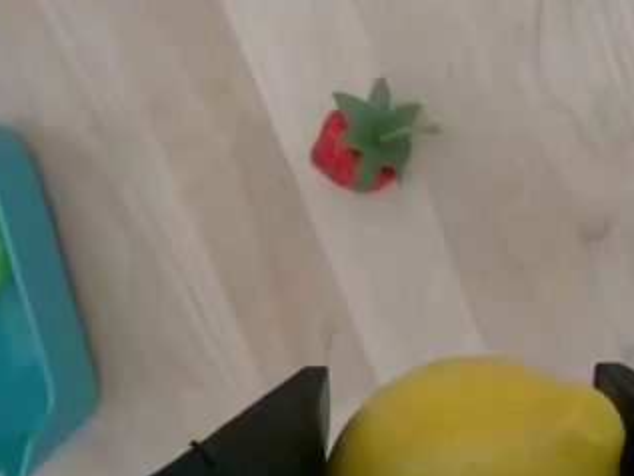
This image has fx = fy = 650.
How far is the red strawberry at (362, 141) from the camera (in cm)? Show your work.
Physical size: about 3.4 cm
Edge pixels: (334, 182), (391, 102)
Apparent size = sqrt((391 - 334)^2 + (182 - 102)^2) = 98 px
Depth = focal length * physical size / apparent size = 650 * 3.4 / 98 = 22.6 cm
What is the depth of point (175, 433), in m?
0.283
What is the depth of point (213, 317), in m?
0.269
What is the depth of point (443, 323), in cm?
25.2
